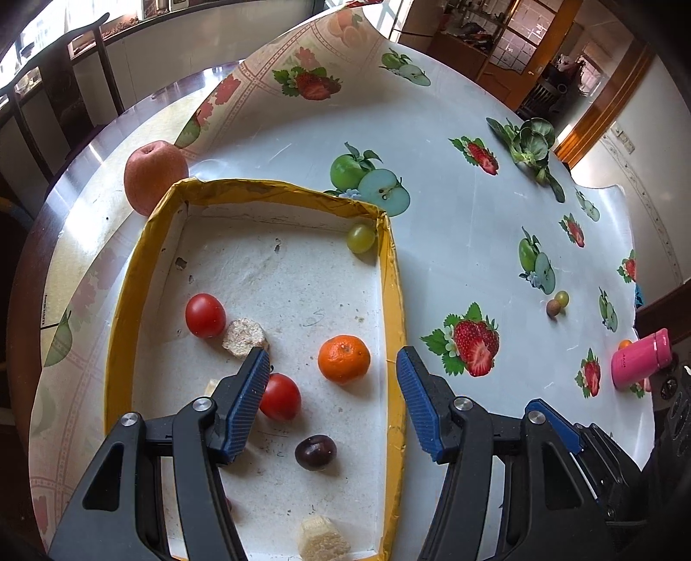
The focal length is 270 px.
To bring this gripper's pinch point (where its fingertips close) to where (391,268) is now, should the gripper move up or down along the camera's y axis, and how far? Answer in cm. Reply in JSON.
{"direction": "up", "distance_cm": 4.6}

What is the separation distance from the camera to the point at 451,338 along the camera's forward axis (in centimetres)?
22.4

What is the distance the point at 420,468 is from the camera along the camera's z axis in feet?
0.552

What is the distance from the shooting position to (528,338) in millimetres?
240

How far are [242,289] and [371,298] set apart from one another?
105 mm

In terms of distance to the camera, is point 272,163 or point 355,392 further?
point 272,163

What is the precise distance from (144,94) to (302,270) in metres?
0.587

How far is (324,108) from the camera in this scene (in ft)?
0.922

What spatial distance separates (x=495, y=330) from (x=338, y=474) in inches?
8.00

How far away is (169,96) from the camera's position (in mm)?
363

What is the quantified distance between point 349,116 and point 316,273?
0.211 meters

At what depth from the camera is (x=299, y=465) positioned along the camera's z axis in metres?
0.156

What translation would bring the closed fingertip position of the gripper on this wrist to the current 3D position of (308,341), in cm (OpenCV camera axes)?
(-1.8, 1.0, 6.7)

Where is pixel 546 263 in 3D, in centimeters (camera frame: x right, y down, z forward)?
(30.4, -2.9, 28.7)

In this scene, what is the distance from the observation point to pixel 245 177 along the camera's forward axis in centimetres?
25.1

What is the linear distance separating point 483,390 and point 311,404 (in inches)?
6.28

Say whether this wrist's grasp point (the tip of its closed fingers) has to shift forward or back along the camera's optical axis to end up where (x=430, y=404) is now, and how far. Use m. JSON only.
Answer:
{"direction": "back", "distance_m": 0.053}

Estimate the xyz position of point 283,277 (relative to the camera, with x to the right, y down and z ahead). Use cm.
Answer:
(-4.0, -0.5, 21.4)

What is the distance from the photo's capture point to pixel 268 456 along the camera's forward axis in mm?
156

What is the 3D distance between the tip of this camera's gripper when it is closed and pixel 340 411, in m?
0.077

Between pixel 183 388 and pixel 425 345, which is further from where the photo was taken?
pixel 425 345

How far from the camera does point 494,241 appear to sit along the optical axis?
0.275 metres

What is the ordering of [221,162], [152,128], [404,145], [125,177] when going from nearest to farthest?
1. [125,177]
2. [221,162]
3. [404,145]
4. [152,128]

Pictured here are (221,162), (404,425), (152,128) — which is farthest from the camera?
(152,128)

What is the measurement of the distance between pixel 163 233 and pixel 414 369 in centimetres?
19.7

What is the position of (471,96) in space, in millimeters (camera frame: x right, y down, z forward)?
(248, -334, 340)

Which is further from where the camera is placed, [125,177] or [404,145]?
[404,145]
